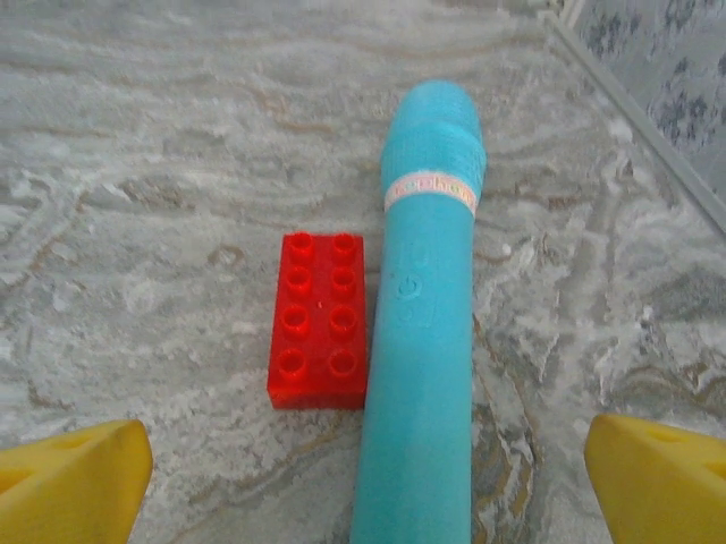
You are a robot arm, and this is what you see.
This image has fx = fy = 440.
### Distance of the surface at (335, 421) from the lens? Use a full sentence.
Judging by eye, the surface at (335, 421) is 15.2 centimeters from the camera.

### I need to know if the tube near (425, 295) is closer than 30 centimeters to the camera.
yep

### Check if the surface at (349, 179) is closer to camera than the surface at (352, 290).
nope

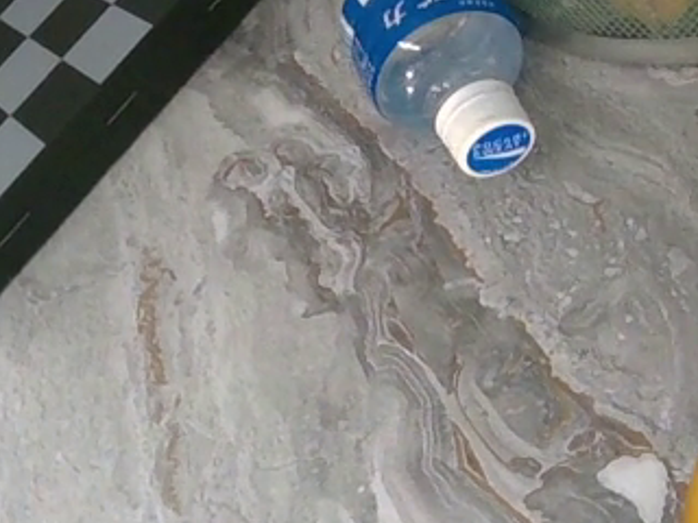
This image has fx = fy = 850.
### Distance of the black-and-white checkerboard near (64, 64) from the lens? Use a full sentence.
Judging by eye, the black-and-white checkerboard near (64, 64) is 42.0 centimeters from the camera.

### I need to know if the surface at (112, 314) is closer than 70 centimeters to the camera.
yep

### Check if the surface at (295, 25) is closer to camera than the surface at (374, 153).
nope

